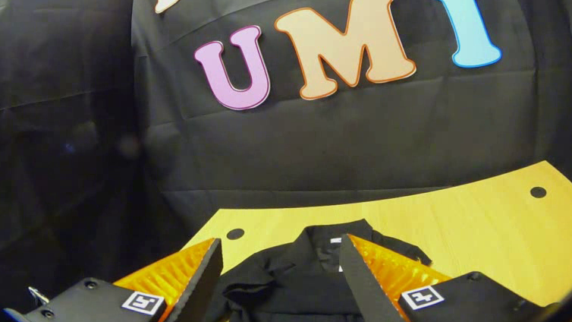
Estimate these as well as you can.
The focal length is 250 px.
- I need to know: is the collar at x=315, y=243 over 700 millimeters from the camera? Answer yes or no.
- No
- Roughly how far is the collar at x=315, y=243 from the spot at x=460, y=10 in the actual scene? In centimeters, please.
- 79.4 centimeters
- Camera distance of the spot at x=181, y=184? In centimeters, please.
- 106.2 centimeters
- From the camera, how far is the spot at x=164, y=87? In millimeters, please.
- 916 millimeters
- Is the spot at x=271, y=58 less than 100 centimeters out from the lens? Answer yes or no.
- Yes
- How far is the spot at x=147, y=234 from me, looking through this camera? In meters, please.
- 1.056 meters
